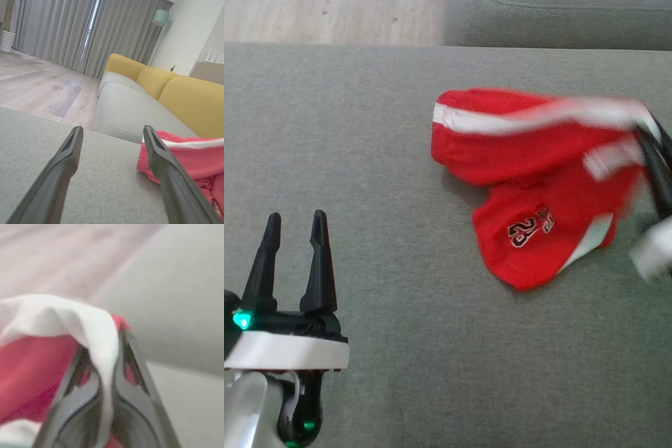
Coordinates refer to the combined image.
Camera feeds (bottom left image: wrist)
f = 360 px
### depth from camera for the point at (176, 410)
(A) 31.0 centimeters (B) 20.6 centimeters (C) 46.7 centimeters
(A)

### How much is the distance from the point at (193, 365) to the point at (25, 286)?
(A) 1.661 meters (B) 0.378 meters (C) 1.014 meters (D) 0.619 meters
(C)

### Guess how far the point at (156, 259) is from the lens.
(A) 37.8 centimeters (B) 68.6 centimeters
(B)

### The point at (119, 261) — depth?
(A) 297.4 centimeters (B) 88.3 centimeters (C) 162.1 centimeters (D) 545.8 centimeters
(C)

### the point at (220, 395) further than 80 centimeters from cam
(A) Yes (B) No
(B)

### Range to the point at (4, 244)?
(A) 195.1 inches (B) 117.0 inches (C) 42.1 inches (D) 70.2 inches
(D)

